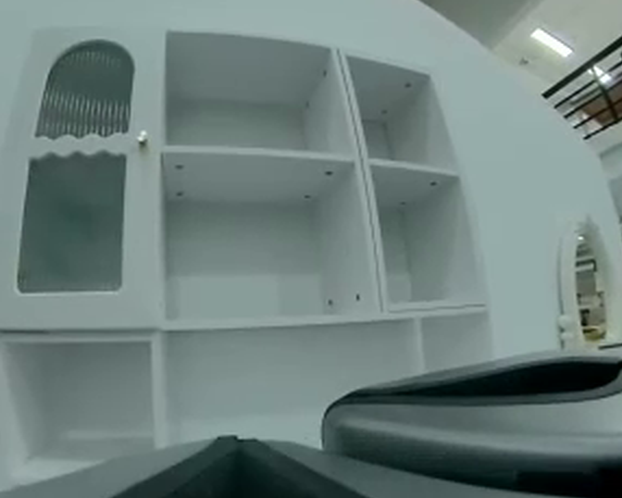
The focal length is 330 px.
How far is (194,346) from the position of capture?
2.291ft

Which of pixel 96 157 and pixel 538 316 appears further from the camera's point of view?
pixel 538 316

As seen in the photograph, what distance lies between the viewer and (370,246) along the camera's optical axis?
645mm

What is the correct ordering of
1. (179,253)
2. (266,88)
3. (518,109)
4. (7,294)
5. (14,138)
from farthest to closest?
1. (518,109)
2. (266,88)
3. (179,253)
4. (14,138)
5. (7,294)

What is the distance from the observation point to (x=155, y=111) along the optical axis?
1.779 feet

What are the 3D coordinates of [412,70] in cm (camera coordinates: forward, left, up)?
(83.8, -28.0, 47.1)

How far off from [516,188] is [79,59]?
1.51m

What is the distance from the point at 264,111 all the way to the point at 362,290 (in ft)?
1.95

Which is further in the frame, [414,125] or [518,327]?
[518,327]

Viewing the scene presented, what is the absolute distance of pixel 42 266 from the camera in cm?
41.4

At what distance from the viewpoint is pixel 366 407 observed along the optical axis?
0.09 meters

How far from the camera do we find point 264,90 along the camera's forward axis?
862mm

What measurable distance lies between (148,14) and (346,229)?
0.97 meters

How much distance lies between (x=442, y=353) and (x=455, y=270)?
244 mm

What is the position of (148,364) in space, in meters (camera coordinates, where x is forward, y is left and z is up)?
(0.642, 0.356, -0.259)

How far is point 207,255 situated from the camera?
75.7cm

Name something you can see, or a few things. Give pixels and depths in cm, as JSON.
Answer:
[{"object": "small knob", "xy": [142, 140], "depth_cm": 51.2}]

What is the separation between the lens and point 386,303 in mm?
627
